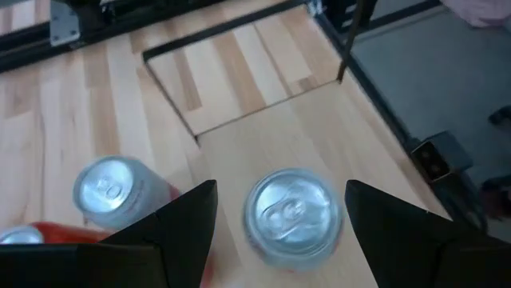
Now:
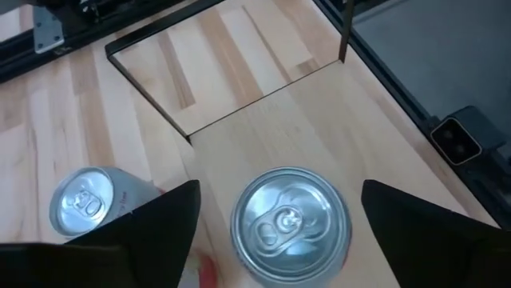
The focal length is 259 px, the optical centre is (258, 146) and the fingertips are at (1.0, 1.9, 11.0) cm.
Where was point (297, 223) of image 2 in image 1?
[300, 213]
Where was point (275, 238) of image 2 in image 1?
[282, 223]
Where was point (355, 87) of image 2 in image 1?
[350, 106]
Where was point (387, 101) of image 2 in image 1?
[378, 122]
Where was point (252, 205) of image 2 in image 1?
[264, 196]
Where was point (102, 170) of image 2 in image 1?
[124, 159]
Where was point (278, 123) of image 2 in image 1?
[279, 132]
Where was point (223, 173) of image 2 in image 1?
[228, 171]
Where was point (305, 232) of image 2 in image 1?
[306, 220]
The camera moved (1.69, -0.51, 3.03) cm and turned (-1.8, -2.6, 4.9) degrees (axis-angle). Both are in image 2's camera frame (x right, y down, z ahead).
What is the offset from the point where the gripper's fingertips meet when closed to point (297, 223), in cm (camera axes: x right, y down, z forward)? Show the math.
In image 1: (300, 213)
Lens distortion: small
Without the rotation = (300, 213) rotated by (1.8, 2.6, -4.9) degrees = (317, 201)
Shift in y = 201 - 223 = -22 px
Pixels from centre = 201 - 146 = 55 px
Depth = (focal length × move down - pixels from centre × move ahead) / shift = (259 × (-0.51) - 55 × 3.03) / (-22) = (-132.09 - 166.65) / (-22) = -298.74 / (-22) = 13.6 cm
Right of the camera = (x - centre x) × depth / focal length = (297 - 258) × 13.6 / 259 = 2.0 cm
Down from the camera = (y - centre y) × depth / focal length = (223 - 146) × 13.6 / 259 = 4.0 cm
Offset = (right, down, depth) - fingertips = (2.0, 4.0, 13.6) - (1.0, 1.9, 11.0) = (1.0, 2.1, 2.6) cm
Is that point where the fingertips would close? no
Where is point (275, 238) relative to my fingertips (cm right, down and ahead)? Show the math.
In image 1: (282, 223)
Lens distortion: small
Without the rotation = (282, 223) rotated by (1.8, 2.6, -4.9) degrees = (300, 212)
Shift in y = 212 - 238 = -26 px
Pixels from centre = 212 - 146 = 66 px
Depth = (focal length × move down - pixels from centre × move ahead) / shift = (259 × (-0.51) - 66 × 3.03) / (-26) = (-132.09 - 199.98) / (-26) = -332.07 / (-26) = 12.8 cm
Right of the camera = (x - centre x) × depth / focal length = (275 - 258) × 12.8 / 259 = 0.8 cm
Down from the camera = (y - centre y) × depth / focal length = (238 - 146) × 12.8 / 259 = 4.5 cm
Offset = (right, down, depth) - fingertips = (0.8, 4.5, 12.8) - (1.0, 1.9, 11.0) = (-0.2, 2.6, 1.8) cm
Is that point where the fingertips would close? no
